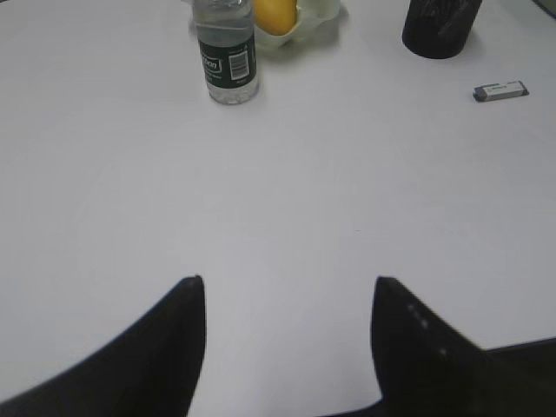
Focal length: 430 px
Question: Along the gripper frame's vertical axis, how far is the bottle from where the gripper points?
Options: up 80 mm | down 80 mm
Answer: up 80 mm

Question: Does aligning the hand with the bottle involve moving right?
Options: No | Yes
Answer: No

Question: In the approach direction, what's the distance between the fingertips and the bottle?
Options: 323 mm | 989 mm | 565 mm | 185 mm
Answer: 323 mm

